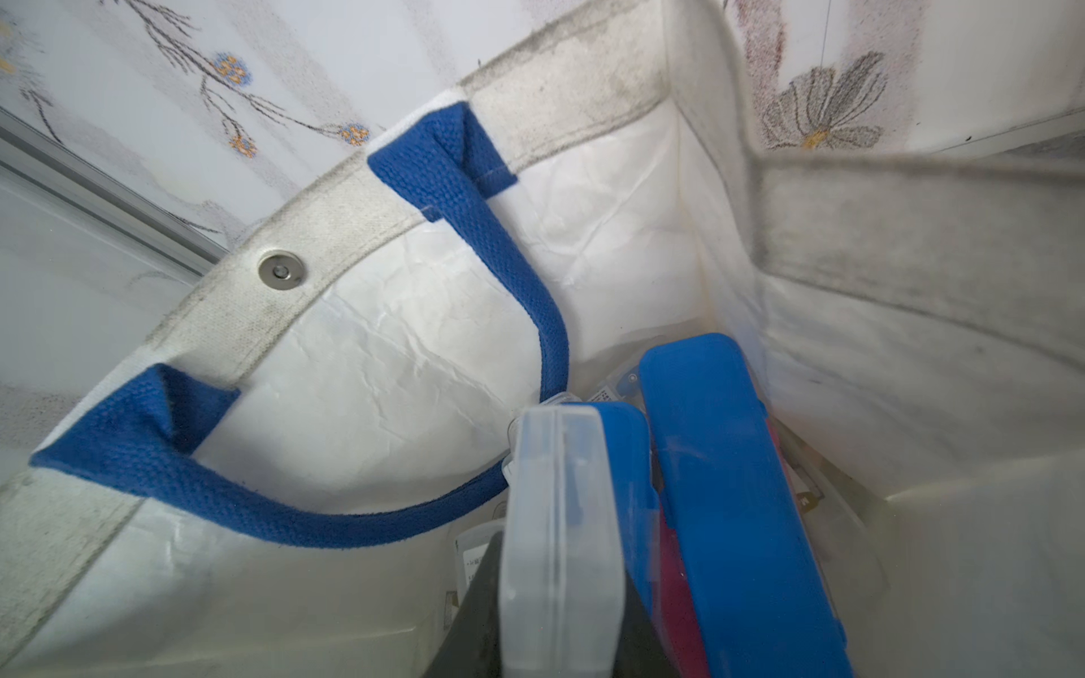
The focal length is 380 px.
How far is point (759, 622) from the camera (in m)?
0.142
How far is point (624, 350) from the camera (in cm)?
22.9
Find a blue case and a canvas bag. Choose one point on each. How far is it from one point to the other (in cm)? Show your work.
Blue case: pixel (770, 627), depth ≈ 14.0 cm
Canvas bag: pixel (890, 278), depth ≈ 6.4 cm
Offset across the image ≈ 11.3 cm
Depth offset = 14.0 − 6.4 = 7.6 cm
Distance = √(offset across the image² + depth offset²) = √(11.3² + 7.6²) = 13.6 cm
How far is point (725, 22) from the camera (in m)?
0.071
